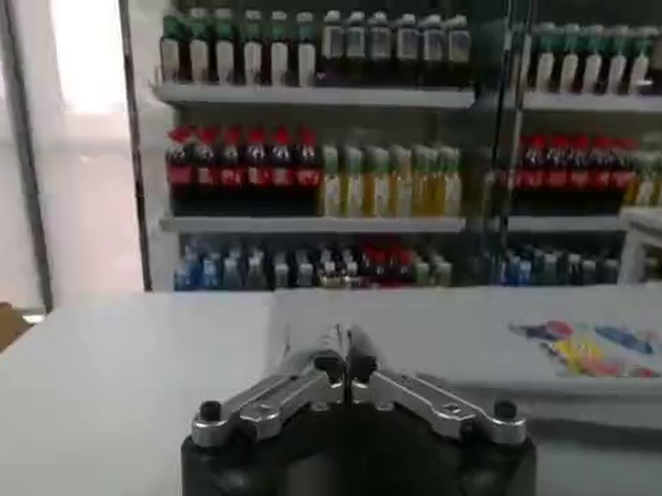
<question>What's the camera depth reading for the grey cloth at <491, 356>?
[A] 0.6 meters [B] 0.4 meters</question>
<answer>B</answer>
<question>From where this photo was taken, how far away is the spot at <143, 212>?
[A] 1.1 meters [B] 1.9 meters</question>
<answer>A</answer>
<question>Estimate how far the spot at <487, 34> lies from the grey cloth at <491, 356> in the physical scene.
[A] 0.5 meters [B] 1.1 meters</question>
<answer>B</answer>
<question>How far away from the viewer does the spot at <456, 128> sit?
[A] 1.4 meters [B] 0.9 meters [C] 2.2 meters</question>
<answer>A</answer>
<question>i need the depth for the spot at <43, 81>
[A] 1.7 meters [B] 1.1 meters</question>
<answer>A</answer>
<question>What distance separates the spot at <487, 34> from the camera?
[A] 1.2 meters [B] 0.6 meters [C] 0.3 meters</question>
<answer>A</answer>
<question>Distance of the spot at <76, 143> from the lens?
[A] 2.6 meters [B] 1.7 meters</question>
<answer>B</answer>
